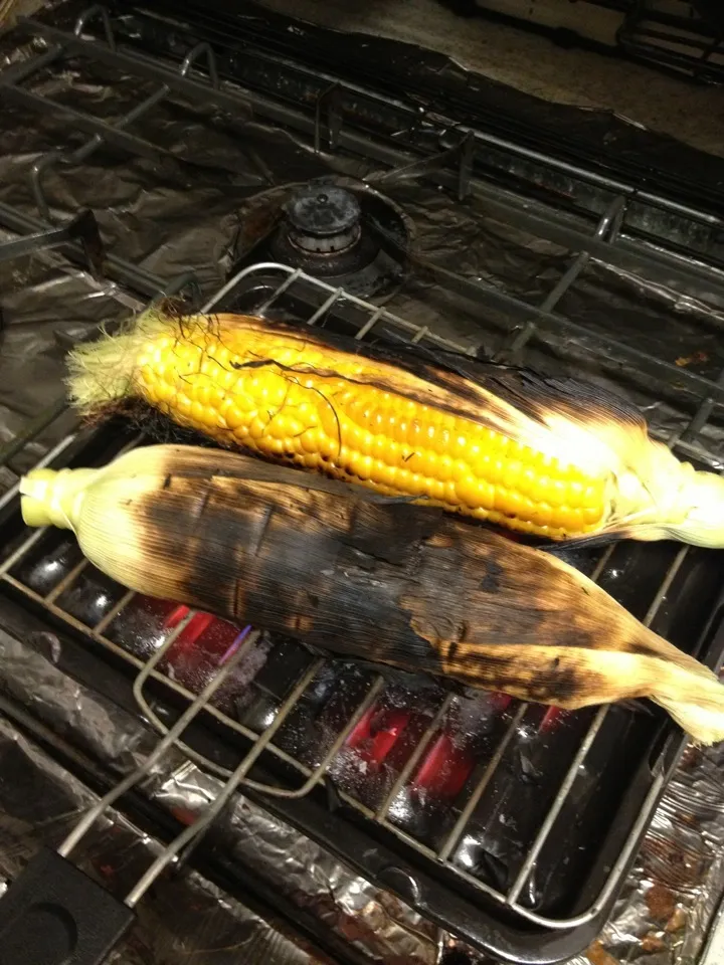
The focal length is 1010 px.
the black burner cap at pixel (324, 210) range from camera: 493 millimeters
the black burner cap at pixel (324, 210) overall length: 36 millimeters
